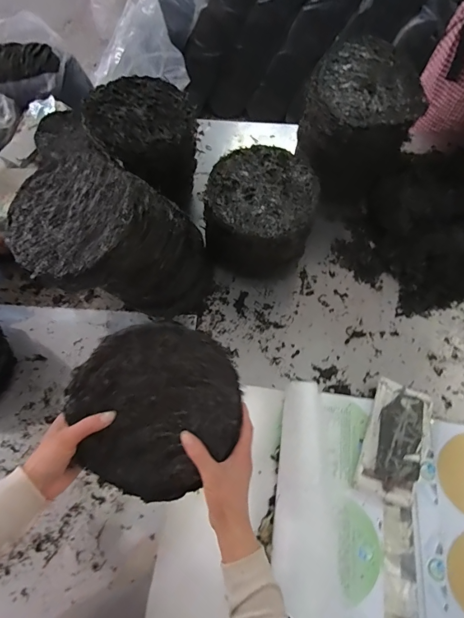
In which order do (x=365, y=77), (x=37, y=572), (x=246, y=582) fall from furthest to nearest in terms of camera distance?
(x=365, y=77) → (x=37, y=572) → (x=246, y=582)

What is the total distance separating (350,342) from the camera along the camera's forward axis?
735mm

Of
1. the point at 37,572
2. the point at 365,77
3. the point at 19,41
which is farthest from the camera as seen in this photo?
the point at 19,41

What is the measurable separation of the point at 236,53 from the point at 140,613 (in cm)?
195.6

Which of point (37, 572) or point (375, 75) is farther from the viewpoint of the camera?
point (375, 75)

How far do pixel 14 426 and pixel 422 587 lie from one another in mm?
744

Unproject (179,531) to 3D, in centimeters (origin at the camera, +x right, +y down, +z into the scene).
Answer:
(-8.8, 37.2, 60.4)

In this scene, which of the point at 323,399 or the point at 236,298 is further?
the point at 236,298

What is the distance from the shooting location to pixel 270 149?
26.44 inches

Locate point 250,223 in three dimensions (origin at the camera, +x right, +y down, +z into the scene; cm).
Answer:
(3.2, -14.7, 61.7)

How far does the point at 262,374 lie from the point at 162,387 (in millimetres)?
304

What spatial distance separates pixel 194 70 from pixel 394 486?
182.8cm

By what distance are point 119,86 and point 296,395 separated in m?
0.670

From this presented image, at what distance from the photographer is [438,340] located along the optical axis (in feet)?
2.408

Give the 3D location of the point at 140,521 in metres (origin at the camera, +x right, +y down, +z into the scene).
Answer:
(-0.157, 0.363, 0.618)

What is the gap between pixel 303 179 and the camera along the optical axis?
65.3cm

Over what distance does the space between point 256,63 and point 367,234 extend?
1.289 m

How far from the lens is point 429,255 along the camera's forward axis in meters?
0.758

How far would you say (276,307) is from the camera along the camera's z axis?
0.765 m

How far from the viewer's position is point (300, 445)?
59.5cm

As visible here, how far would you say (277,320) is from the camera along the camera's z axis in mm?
756

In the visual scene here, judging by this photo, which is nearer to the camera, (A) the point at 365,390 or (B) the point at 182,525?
(B) the point at 182,525

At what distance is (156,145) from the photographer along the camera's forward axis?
0.644m
